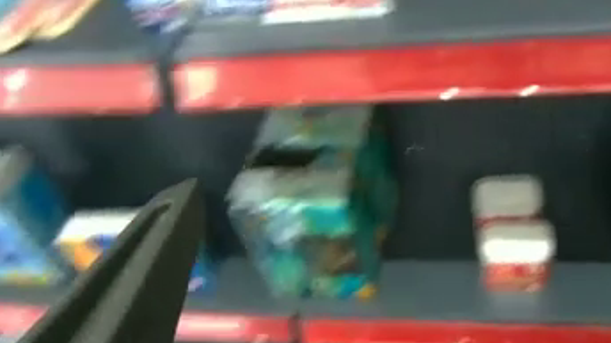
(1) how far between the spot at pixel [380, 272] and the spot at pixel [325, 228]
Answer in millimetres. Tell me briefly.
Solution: Looks like 145 millimeters.
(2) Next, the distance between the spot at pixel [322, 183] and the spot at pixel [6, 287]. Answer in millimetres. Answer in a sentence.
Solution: They're about 530 millimeters apart.
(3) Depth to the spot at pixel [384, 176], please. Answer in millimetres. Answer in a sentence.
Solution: It's 787 millimeters away.
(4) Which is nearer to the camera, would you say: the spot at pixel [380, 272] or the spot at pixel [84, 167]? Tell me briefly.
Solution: the spot at pixel [380, 272]
